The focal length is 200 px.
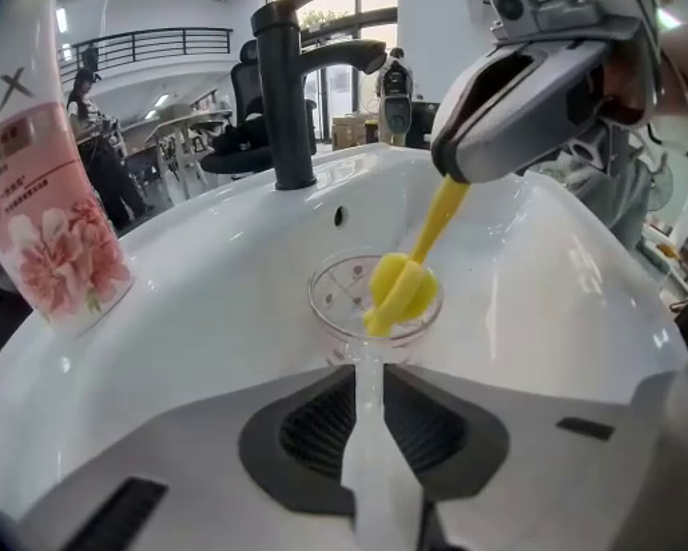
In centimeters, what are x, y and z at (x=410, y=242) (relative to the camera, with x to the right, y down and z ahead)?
(11.2, -5.5, 32.1)

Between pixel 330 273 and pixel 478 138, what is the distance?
14.1 centimetres

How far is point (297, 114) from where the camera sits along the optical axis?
153 mm

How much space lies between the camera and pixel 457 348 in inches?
7.20

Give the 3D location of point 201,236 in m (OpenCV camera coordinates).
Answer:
(-0.107, -0.028, 0.134)

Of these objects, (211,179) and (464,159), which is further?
(211,179)

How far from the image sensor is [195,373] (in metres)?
0.099

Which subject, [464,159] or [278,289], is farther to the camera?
[278,289]

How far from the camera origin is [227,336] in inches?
4.67

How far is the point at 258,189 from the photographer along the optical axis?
19.9 cm

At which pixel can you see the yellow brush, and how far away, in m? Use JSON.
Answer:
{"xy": [400, 292], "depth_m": 0.108}

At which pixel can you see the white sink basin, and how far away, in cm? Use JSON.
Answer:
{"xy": [203, 306], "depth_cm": 10.7}

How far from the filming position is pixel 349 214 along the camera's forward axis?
0.700 feet

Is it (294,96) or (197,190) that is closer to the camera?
(294,96)

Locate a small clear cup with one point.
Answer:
[344, 300]

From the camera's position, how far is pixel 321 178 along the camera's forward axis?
0.220 metres

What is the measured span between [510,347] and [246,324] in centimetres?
24.5

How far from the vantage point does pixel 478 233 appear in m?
0.308

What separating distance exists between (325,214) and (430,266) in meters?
0.176

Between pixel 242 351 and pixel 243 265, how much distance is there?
0.188 feet
